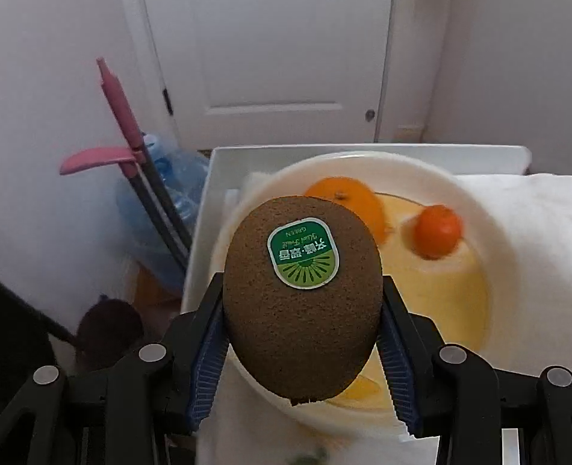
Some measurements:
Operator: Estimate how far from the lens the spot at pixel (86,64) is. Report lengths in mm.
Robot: 758
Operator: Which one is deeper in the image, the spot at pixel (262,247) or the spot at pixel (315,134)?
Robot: spot at pixel (315,134)
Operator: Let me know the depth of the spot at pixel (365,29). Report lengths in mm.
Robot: 988
